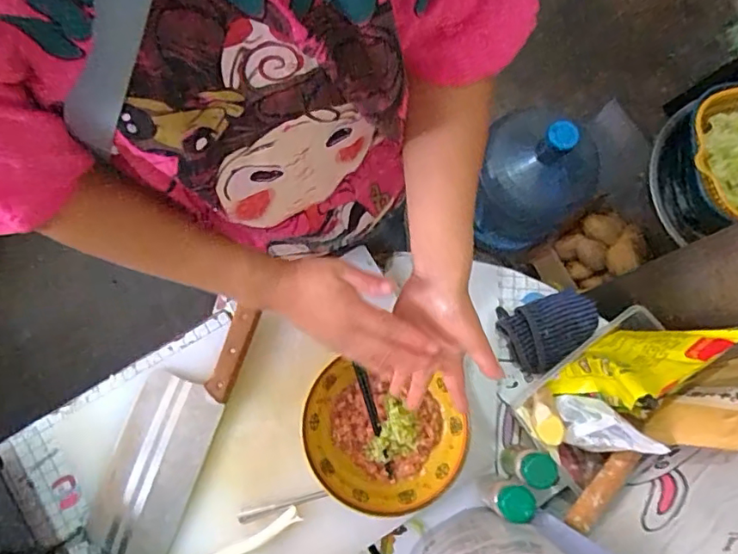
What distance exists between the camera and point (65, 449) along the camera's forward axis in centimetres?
65.4

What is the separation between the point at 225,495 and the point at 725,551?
1.632 feet

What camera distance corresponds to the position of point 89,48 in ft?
0.880

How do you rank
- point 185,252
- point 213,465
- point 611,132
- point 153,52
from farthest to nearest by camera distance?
point 611,132
point 213,465
point 185,252
point 153,52

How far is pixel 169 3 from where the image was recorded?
0.271 meters

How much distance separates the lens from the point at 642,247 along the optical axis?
45.15 inches

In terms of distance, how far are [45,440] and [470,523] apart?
1.694 ft

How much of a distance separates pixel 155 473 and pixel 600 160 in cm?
99.3

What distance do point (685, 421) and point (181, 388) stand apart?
22.08 inches

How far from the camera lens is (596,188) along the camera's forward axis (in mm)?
1136

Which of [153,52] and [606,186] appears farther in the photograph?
[606,186]

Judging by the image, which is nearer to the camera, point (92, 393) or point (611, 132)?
point (92, 393)

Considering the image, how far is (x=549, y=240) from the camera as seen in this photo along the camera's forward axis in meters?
1.252

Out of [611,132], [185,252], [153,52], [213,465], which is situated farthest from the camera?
[611,132]

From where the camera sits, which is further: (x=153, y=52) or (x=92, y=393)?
(x=92, y=393)

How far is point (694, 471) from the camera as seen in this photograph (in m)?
0.553

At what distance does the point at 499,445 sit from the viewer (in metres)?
0.677

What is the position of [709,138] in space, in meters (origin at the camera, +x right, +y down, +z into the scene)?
(0.585, -0.239, 0.926)

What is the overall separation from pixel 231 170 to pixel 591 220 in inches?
40.02

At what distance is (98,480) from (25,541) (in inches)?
3.61

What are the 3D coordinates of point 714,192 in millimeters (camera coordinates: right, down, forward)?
(552, -136, 861)

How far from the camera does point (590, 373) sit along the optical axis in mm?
615

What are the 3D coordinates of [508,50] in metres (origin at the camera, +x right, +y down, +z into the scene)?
(0.101, -0.163, 0.387)
